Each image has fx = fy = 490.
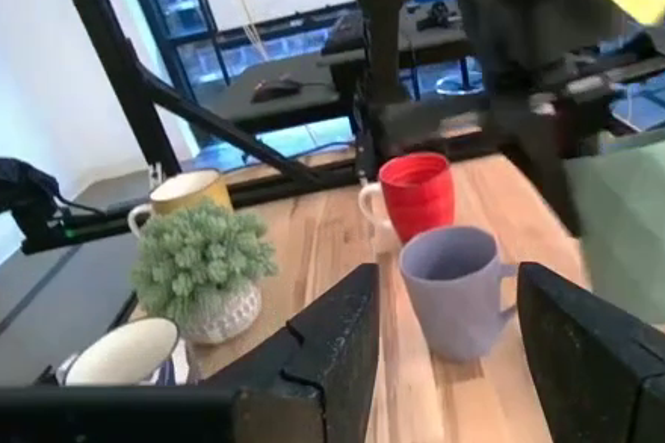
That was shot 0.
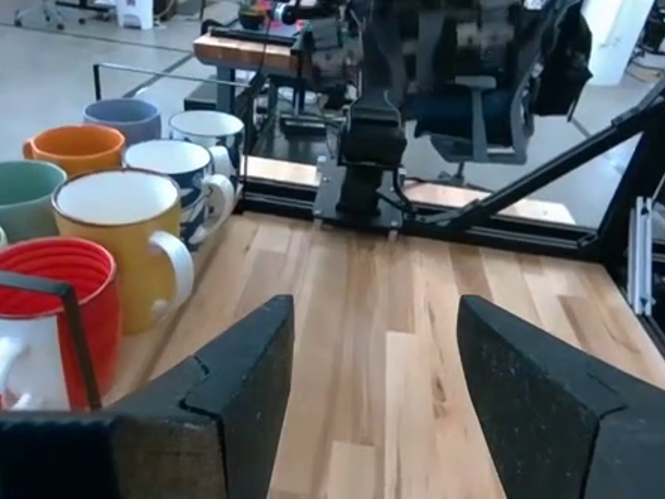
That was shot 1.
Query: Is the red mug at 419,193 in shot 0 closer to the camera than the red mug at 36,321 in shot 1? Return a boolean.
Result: false
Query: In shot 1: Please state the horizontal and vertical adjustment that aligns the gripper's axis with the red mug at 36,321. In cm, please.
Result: 18.5 cm left and 8.7 cm down
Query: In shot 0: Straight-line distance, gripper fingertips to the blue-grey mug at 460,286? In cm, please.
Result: roughly 29.2 cm
